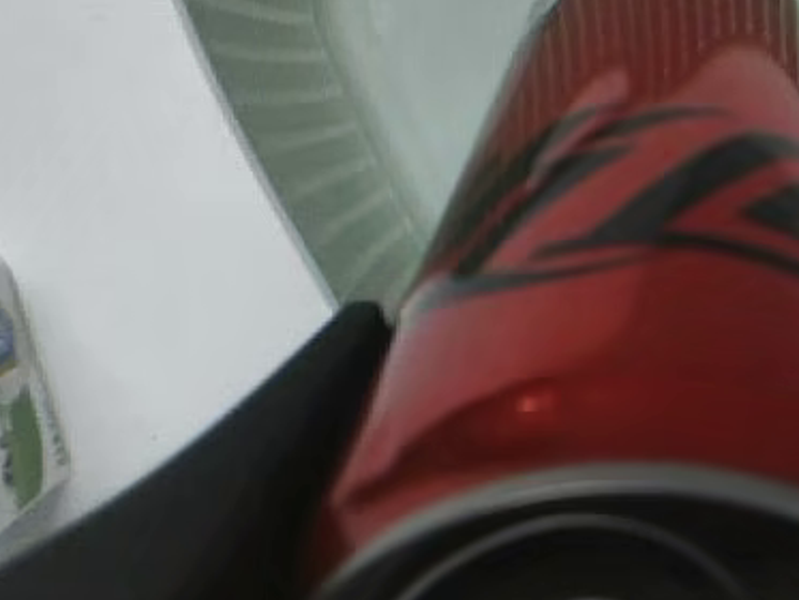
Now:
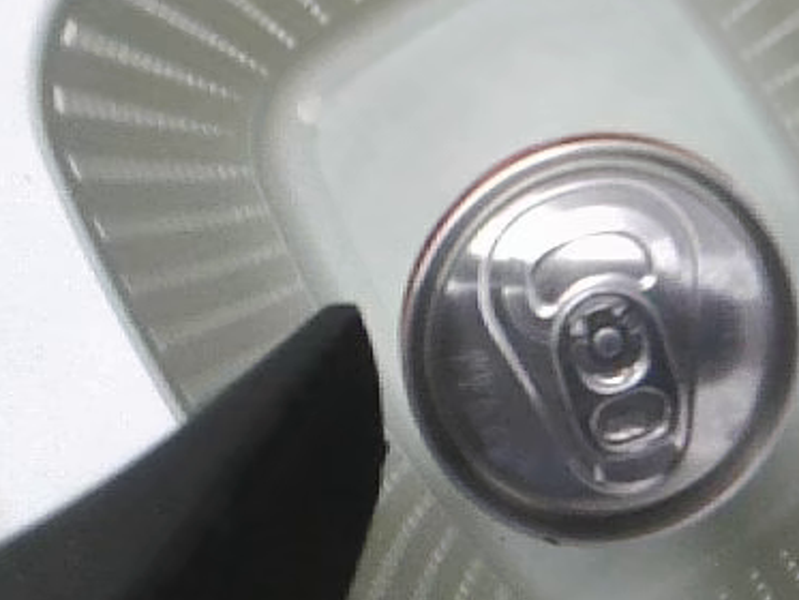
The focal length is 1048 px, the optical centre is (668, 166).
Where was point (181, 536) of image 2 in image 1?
on the gripper
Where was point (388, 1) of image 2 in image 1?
out of view
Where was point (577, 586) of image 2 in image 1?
hidden
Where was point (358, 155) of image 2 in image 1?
[407, 13]
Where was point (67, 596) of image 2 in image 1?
on the gripper
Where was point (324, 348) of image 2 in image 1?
on the gripper
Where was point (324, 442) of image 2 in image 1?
on the gripper
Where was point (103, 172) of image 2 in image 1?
out of view
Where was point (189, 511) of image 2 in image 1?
on the gripper
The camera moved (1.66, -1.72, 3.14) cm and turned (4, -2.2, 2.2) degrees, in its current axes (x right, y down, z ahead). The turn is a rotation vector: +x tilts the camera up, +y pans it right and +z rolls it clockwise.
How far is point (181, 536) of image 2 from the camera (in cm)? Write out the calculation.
In image 1: it moves with the camera, so can't triangulate
Depth by eye ≈ 7.5 cm
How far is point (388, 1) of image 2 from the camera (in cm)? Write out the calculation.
In image 1: out of view, so can't triangulate
Depth by eye ≈ 27.6 cm
